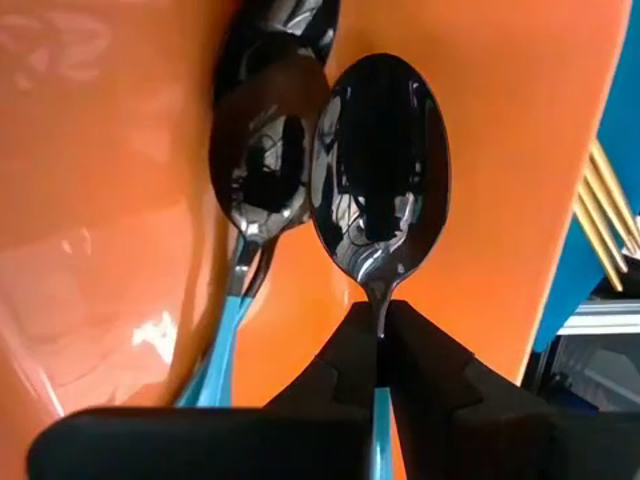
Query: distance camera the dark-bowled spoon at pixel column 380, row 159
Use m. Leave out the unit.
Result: 0.100
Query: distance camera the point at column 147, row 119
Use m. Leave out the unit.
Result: 0.118
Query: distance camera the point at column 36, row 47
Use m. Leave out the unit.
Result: 0.097
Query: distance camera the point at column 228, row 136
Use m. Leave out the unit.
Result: 0.119
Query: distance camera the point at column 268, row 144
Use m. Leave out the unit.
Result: 0.117
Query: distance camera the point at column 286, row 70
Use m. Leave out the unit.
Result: 0.114
